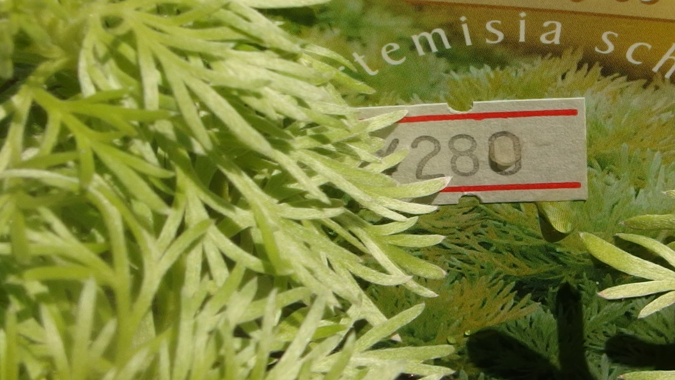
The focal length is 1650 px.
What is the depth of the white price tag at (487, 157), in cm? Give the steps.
Edges: (386, 144), (587, 138)
Actual span ≈ 1.8 cm
Apparent span = √((587 - 386)² + (144 - 138)²) = 201 px
Depth = focal length × actual span / apparent span = 1650 × 1.8 / 201 = 14.8 cm
